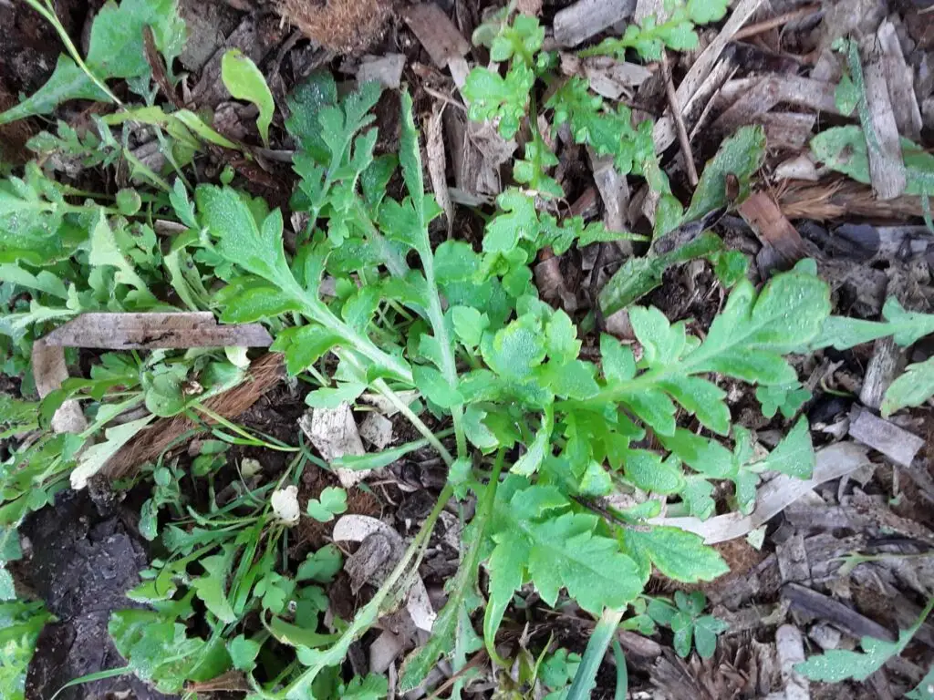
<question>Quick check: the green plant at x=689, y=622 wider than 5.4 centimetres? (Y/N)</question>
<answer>N</answer>
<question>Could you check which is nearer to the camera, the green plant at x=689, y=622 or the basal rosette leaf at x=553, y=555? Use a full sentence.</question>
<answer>The nearer to the camera, of the green plant at x=689, y=622 and the basal rosette leaf at x=553, y=555, is the basal rosette leaf.</answer>
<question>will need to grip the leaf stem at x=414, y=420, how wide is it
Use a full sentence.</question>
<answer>The width of the leaf stem at x=414, y=420 is 0.3 centimetres.</answer>
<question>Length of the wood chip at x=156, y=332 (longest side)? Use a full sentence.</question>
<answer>From one end to the other, the wood chip at x=156, y=332 is roughly 6.3 centimetres.</answer>
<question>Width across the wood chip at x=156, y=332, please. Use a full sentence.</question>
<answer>For the wood chip at x=156, y=332, the width is 1.0 centimetres.</answer>
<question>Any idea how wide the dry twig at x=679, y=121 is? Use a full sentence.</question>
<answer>The dry twig at x=679, y=121 is approximately 0.3 centimetres in width.</answer>
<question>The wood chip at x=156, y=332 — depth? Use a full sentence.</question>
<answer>The camera depth at the wood chip at x=156, y=332 is 25.1 centimetres.</answer>
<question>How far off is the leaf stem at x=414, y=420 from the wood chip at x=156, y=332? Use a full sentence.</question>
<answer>The distance separating the wood chip at x=156, y=332 and the leaf stem at x=414, y=420 is roughly 7.8 centimetres.</answer>
